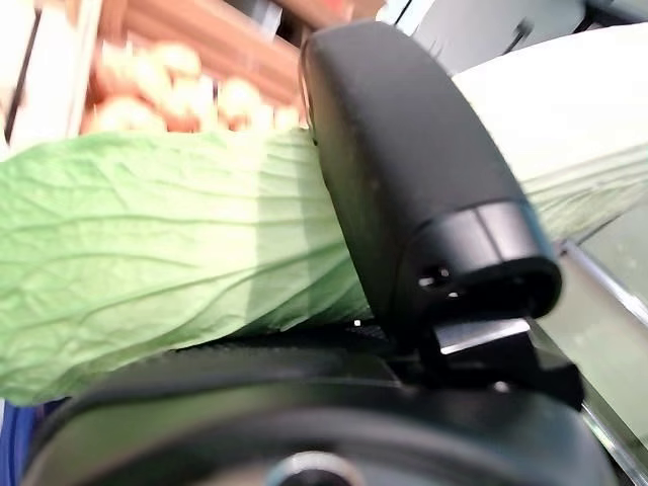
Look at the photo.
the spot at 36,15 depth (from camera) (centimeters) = 44
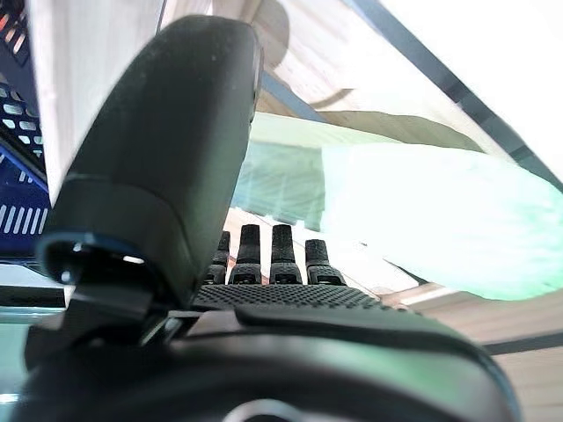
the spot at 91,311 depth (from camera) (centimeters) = 5
